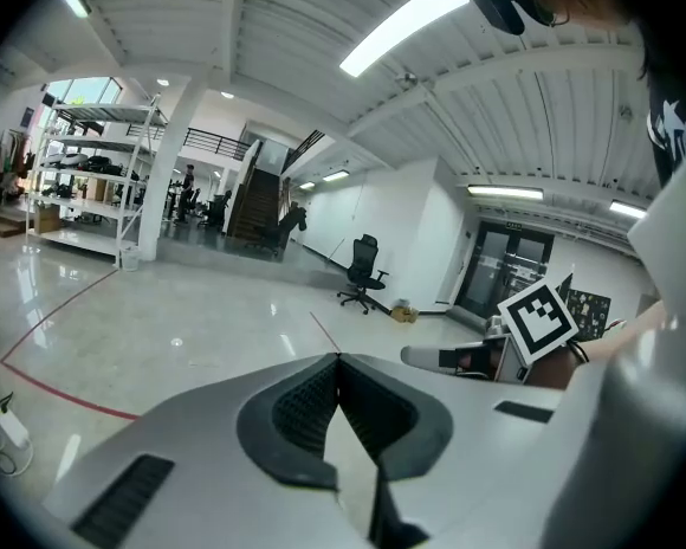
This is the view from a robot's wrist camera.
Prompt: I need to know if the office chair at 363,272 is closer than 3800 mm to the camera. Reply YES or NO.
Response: YES.

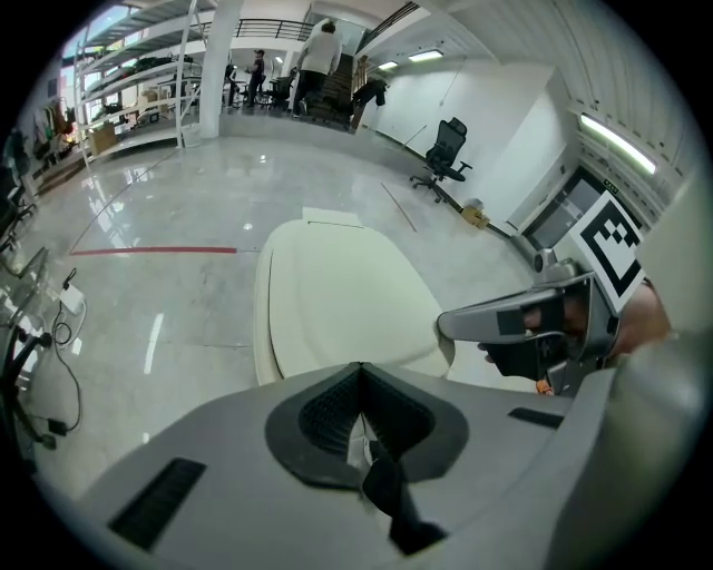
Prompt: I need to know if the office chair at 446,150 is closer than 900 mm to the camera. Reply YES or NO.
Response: NO.

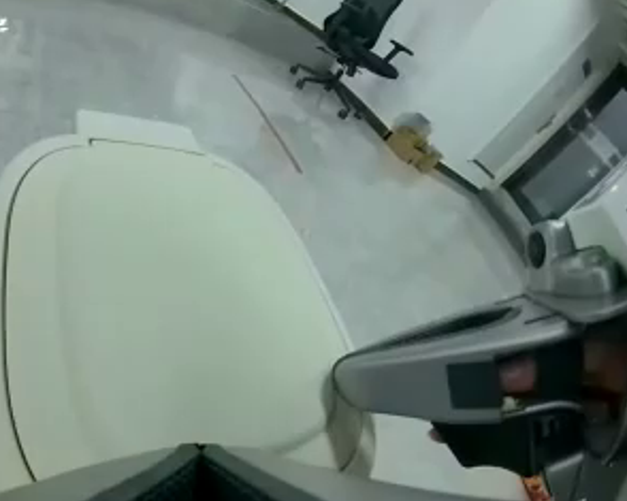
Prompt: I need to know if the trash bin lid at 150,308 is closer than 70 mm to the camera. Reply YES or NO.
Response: NO.

